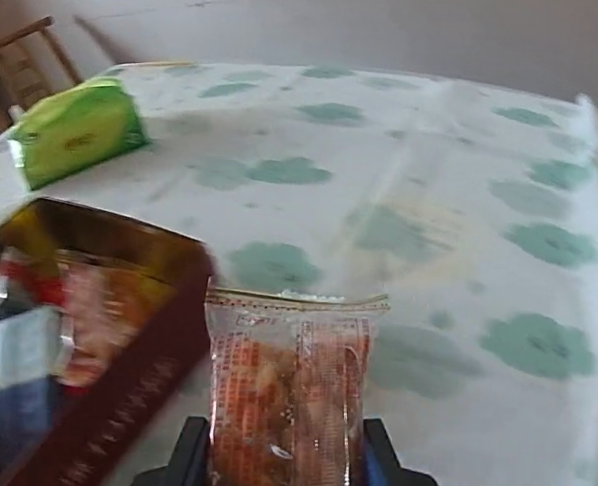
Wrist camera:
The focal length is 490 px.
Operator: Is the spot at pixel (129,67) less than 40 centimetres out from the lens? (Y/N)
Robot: N
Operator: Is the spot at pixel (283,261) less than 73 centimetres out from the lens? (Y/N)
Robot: Y
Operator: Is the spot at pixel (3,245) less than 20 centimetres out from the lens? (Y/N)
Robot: N
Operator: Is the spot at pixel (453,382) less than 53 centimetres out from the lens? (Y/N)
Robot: Y
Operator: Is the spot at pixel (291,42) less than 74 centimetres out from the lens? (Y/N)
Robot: N
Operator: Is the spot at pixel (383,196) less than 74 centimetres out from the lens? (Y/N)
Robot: Y
